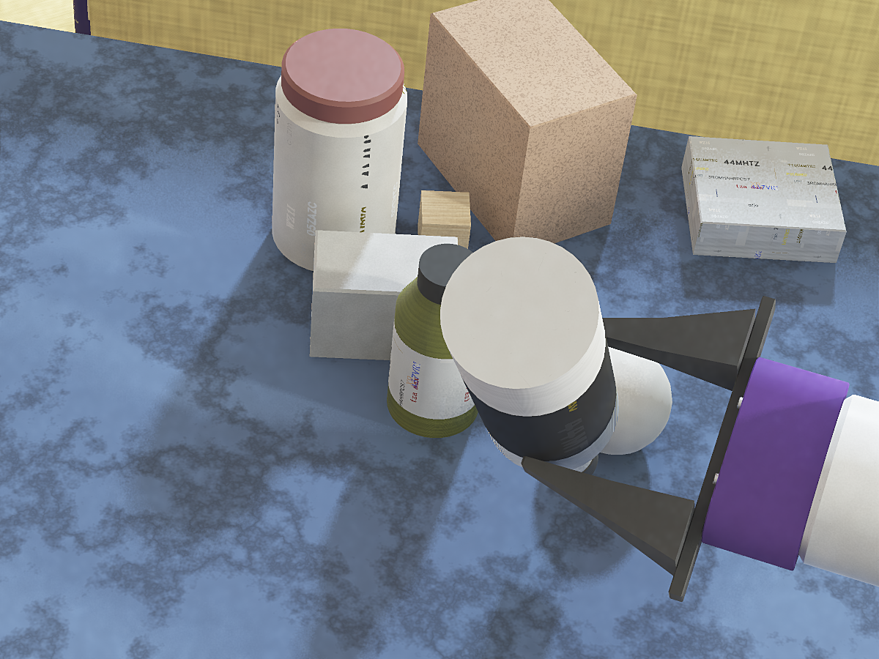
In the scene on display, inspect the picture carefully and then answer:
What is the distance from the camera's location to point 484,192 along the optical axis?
3.550 feet

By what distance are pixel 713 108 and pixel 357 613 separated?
80.9 cm

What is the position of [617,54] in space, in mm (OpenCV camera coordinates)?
(146, -227, 1577)

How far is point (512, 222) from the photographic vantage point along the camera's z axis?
3.489ft

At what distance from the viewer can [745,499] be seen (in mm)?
783

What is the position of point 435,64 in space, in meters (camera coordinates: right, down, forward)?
(-0.002, -0.151, 1.086)

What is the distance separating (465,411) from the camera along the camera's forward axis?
3.212 ft

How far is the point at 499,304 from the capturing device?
2.363 ft

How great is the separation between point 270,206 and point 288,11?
1.774ft

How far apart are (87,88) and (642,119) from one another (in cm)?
60.7

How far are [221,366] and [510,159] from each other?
19.3cm

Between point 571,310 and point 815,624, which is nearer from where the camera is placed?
point 571,310

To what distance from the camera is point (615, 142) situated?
1056mm

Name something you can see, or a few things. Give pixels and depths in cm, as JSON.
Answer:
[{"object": "block", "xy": [361, 290], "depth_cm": 98.2}, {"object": "bottle", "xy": [425, 354], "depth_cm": 94.2}]

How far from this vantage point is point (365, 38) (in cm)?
100.6

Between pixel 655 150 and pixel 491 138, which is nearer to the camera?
pixel 491 138

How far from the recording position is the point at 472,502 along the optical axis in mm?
959

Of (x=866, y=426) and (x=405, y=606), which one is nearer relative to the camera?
(x=866, y=426)
